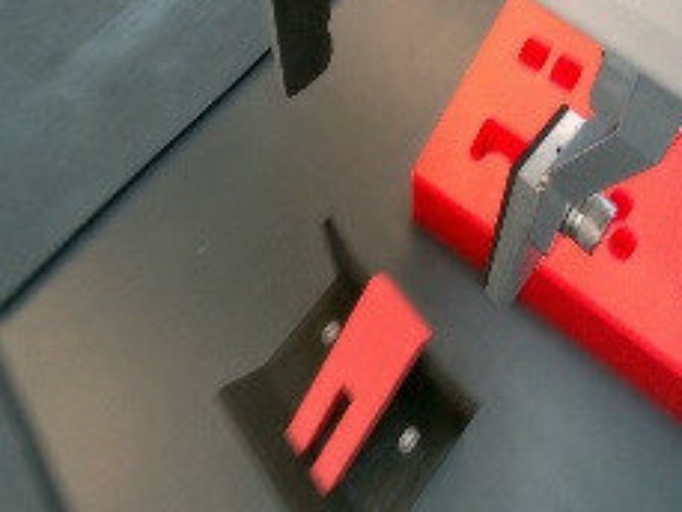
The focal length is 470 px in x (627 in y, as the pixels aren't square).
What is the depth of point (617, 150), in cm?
8.8
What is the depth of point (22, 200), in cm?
34.8
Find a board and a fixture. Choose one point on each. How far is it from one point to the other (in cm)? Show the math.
Board: pixel (653, 281), depth ≈ 28.0 cm
Fixture: pixel (385, 495), depth ≈ 29.4 cm
Difference across the image ≈ 19.2 cm
Depth difference = 29.4 − 28.0 = 1.4 cm
Straight-line distance = √(difference across the image² + depth difference²) = √(19.2² + 1.4²) = 19.3 cm
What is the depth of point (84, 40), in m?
0.351
